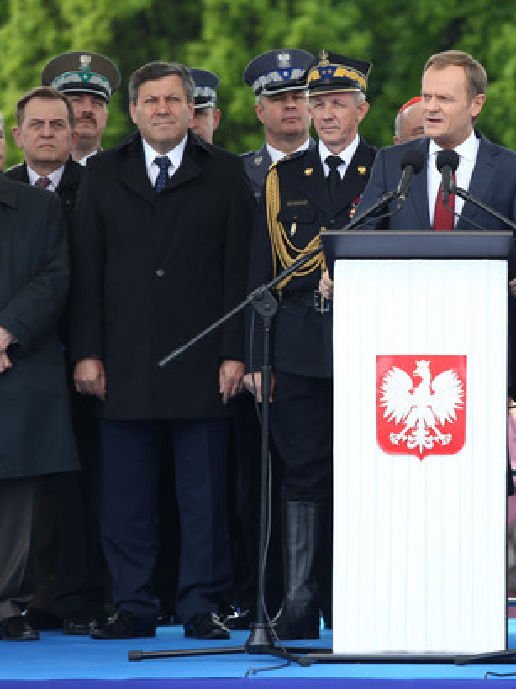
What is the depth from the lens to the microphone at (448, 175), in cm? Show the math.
Edges: (448, 149), (448, 209)
True size across the view ~ 21.1 cm
Apparent size = 209 - 149 = 60 px
Focal length ~ 3750 px
Distance from the camera = focal length * true size / apparent size = 3750 * 21.1 / 60 = 1318.8 cm
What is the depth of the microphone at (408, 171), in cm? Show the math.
Edges: (414, 147), (401, 203)
True size across the view ~ 20.1 cm
Apparent size = sqrt((414 - 401)**2 + (203 - 147)**2) = 57 px
Distance from the camera = focal length * true size / apparent size = 3750 * 20.1 / 57 = 1322.4 cm
